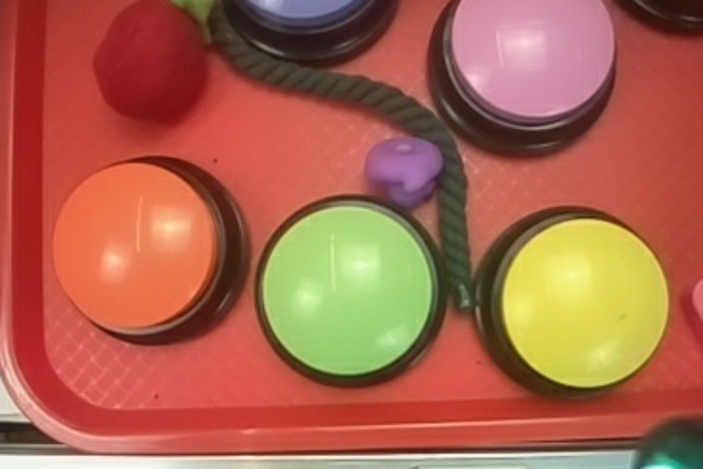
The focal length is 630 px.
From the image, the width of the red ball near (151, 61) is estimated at 0.044 metres.
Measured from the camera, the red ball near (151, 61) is 0.252 metres away.
